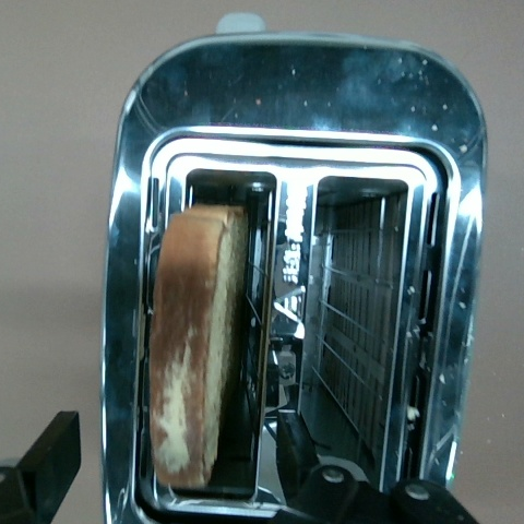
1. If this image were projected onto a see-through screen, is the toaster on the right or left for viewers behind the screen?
left
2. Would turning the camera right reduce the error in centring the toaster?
yes
